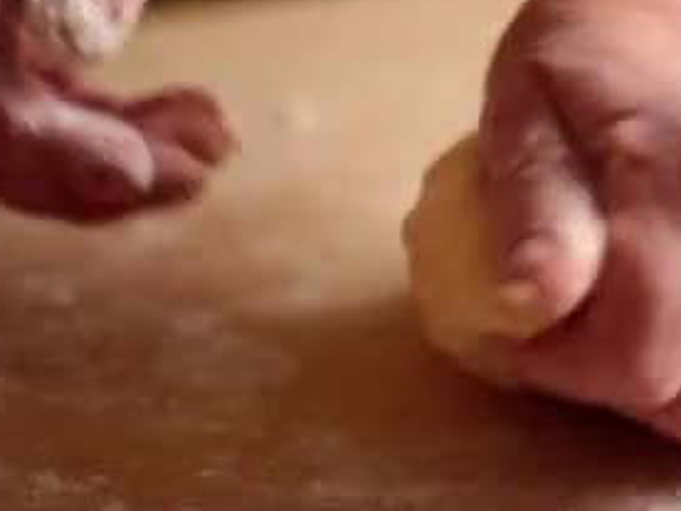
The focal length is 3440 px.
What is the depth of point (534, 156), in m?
0.748
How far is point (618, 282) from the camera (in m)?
0.733
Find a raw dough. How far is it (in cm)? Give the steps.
Location: (462, 270)
Opposite edges: (435, 161), (492, 383)
Size in the image = √((492 - 435)² + (383 - 161)²) = 229 px
Physical size ≈ 5.2 cm
Distance = focal length × physical size / size in the image = 3440 × 5.2 / 229 = 78.1 cm
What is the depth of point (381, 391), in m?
0.823
